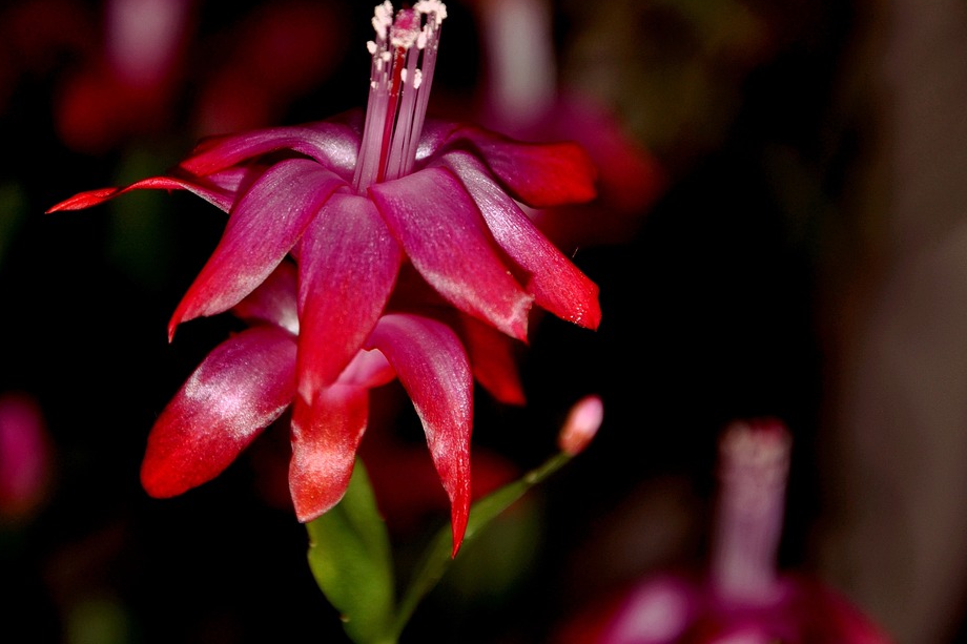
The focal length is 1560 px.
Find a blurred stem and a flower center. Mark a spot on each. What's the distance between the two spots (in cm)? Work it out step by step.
Blurred stem: at (472, 528), depth ≈ 13.0 cm
Flower center: at (398, 88), depth ≈ 13.6 cm
Offset across the image ≈ 3.8 cm
Depth offset = 13.6 − 13.0 = 0.6 cm
Distance = √(offset across the image² + depth offset²) = √(3.8² + 0.6²) = 3.8 cm
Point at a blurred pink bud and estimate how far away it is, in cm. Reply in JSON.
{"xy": [17, 458], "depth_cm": 19.3}
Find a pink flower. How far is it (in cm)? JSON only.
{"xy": [382, 211], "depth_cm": 12.3}
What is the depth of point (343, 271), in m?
0.118
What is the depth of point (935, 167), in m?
0.271
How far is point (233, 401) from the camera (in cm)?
12.2
